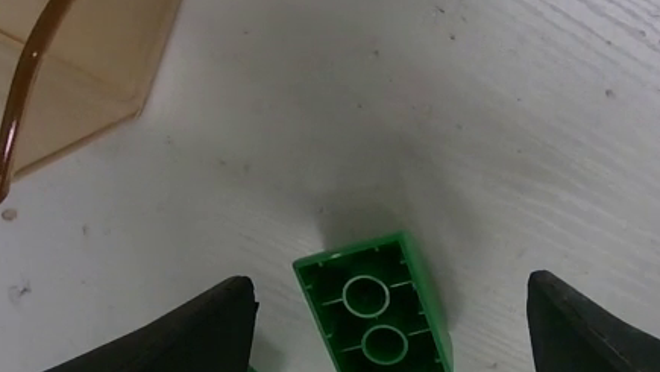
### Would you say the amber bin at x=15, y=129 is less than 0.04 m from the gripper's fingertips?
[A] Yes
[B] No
B

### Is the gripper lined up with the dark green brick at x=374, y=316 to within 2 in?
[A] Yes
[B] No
A

